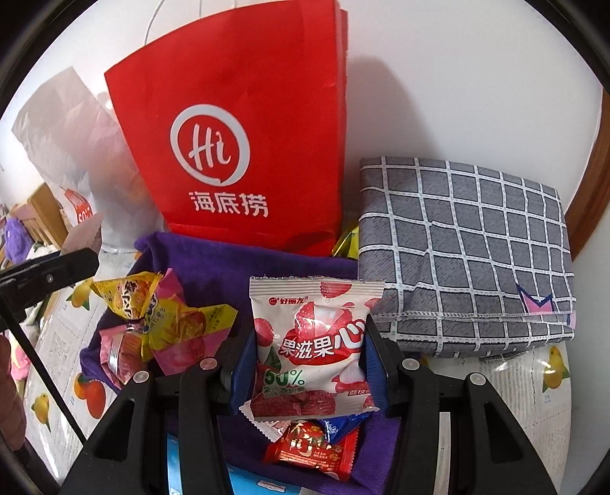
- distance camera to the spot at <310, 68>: 4.6 in.
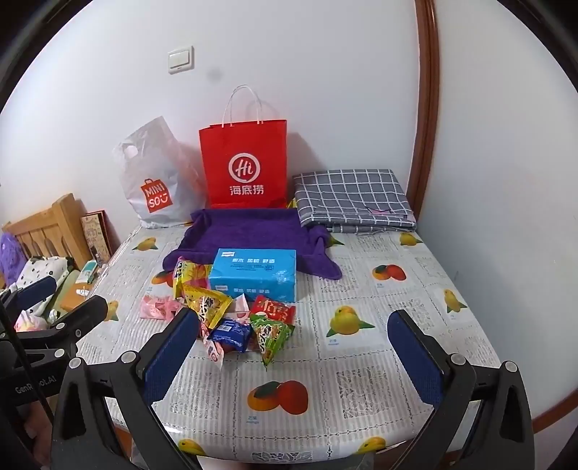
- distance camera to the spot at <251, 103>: 22.2 in.
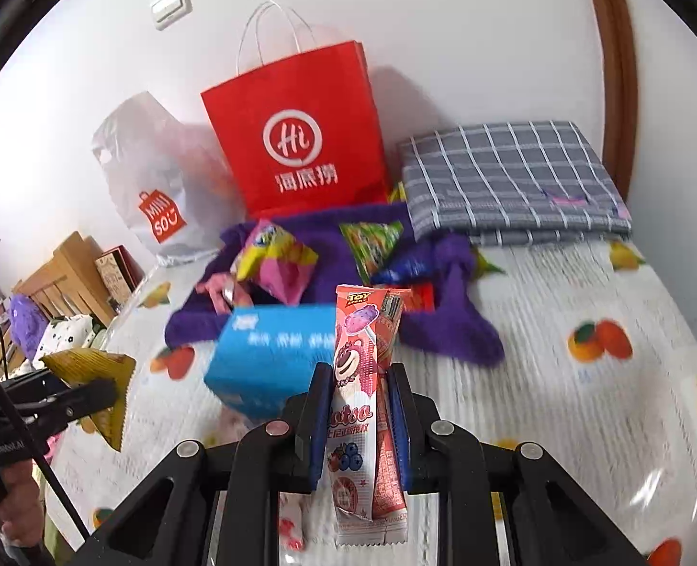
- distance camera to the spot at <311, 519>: 6.4 in.
